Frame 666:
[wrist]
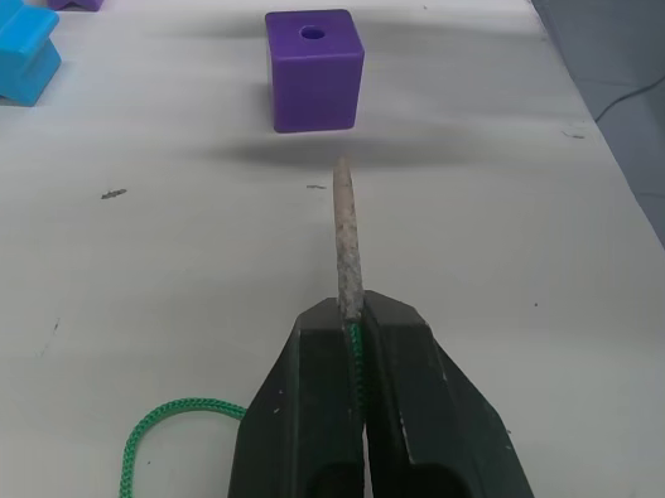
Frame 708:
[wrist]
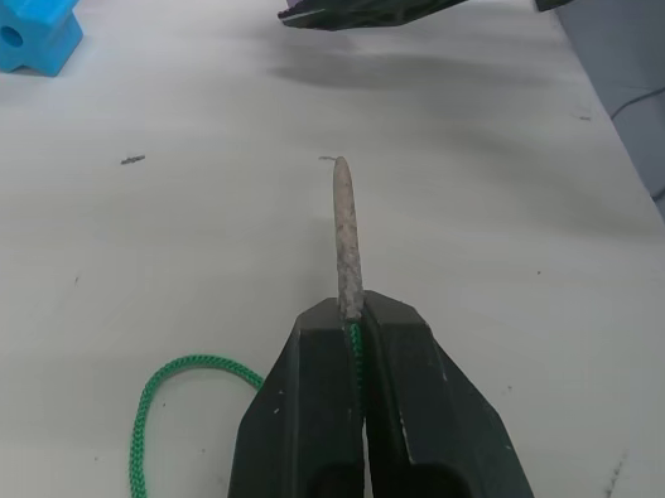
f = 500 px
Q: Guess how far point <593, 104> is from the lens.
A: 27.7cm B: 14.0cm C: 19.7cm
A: C
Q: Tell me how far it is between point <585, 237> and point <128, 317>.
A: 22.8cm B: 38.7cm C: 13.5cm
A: C
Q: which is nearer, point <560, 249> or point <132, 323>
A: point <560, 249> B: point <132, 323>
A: B
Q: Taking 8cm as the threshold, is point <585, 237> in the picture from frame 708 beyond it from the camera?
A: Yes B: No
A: A
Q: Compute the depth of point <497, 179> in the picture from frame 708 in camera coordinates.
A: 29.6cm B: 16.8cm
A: B
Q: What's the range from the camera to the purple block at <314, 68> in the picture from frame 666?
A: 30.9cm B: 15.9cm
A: B
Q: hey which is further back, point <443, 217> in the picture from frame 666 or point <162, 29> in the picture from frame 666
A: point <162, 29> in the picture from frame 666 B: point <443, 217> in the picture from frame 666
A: A
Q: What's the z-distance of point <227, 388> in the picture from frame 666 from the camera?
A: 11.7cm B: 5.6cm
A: A
